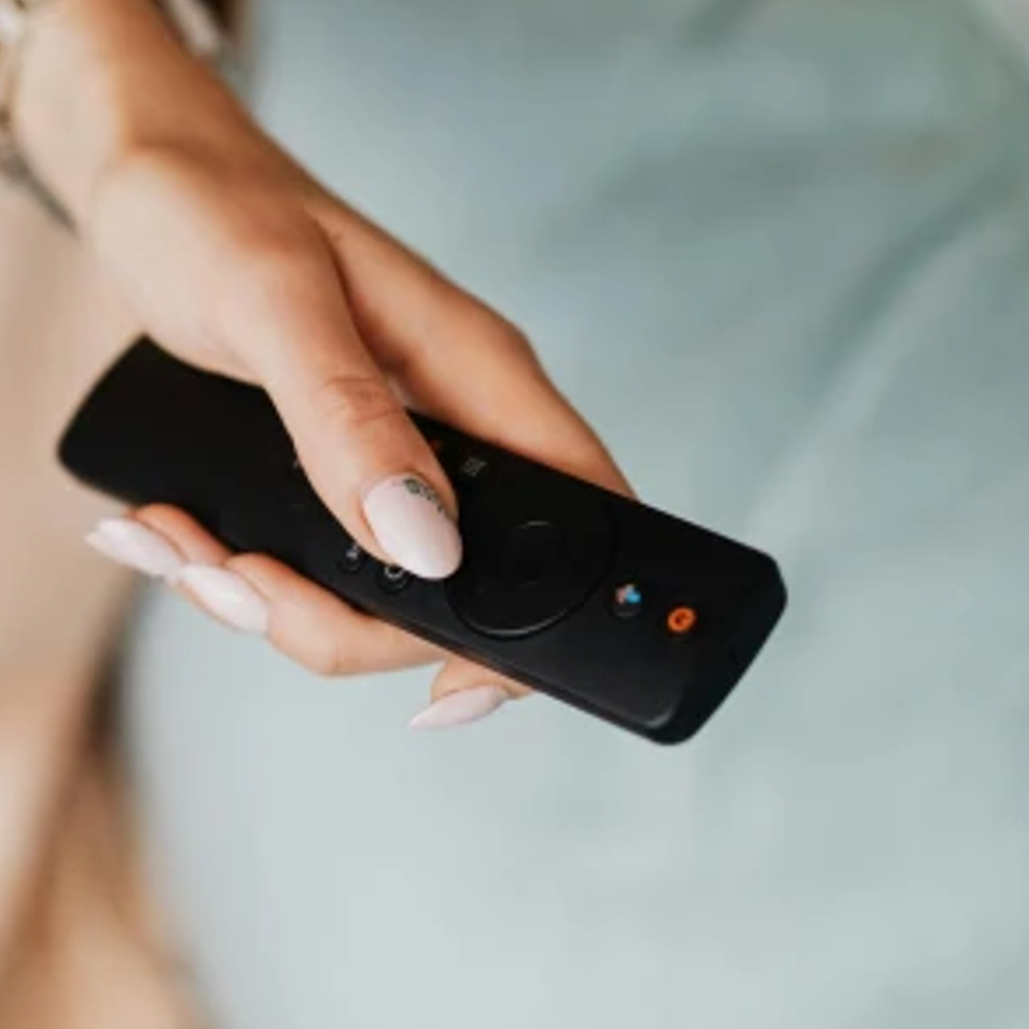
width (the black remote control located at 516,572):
4 cm.
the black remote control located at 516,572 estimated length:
14 cm.
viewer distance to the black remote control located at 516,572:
70 cm.
